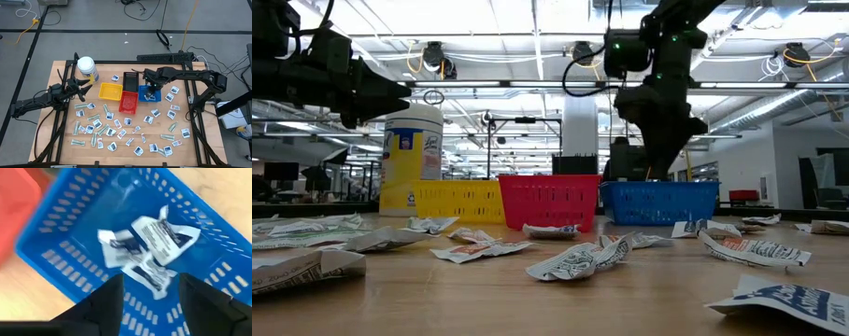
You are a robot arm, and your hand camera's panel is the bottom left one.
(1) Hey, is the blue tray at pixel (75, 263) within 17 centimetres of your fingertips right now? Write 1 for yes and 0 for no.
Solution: 1
